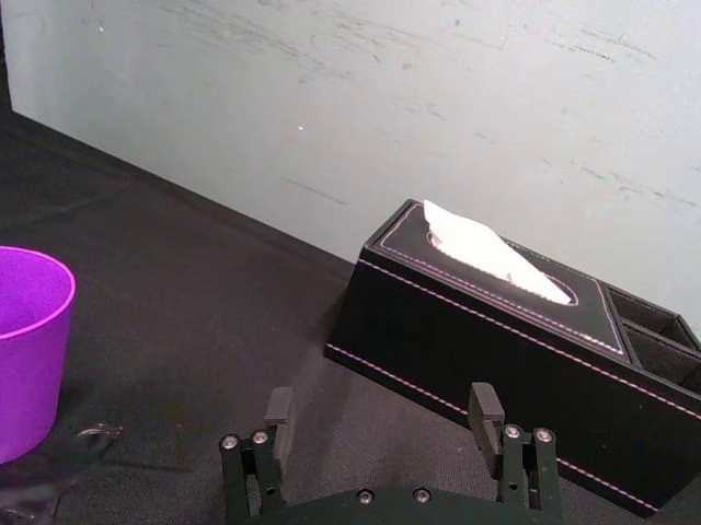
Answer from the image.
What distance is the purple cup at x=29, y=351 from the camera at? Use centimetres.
I'd say 16.4 centimetres.

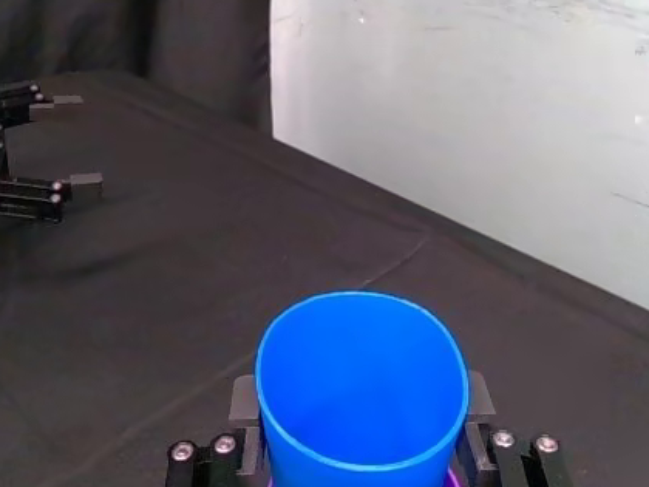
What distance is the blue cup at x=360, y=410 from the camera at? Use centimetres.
I'd say 19.9 centimetres.

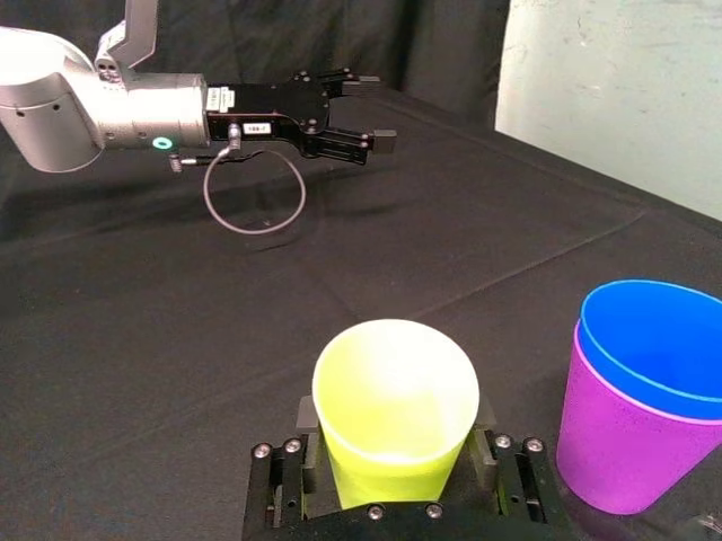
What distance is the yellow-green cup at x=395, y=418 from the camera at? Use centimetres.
I'd say 19.2 centimetres.

